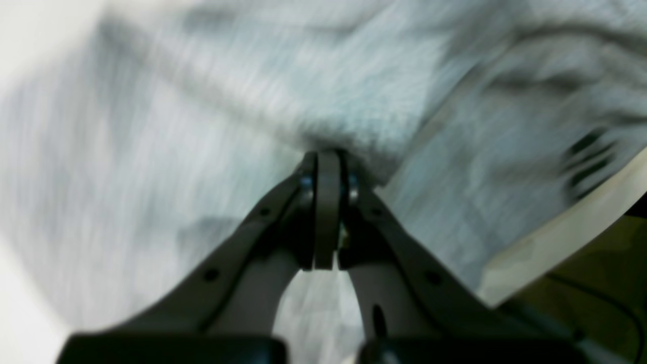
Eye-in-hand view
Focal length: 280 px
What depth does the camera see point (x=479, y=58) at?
Depth: 14.9 centimetres.
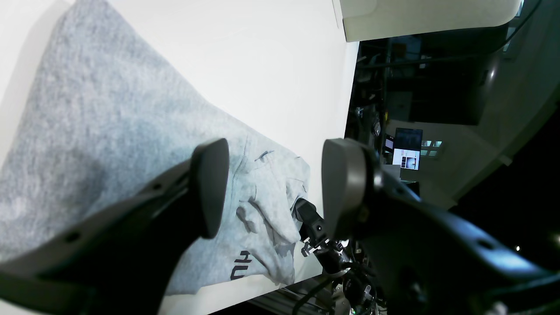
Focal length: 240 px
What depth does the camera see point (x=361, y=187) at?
Depth: 8.3 centimetres.
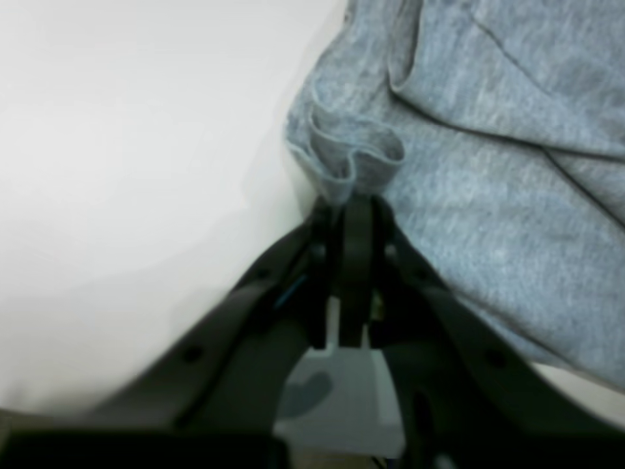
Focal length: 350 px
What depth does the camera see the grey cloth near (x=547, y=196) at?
Depth: 16.9 centimetres.
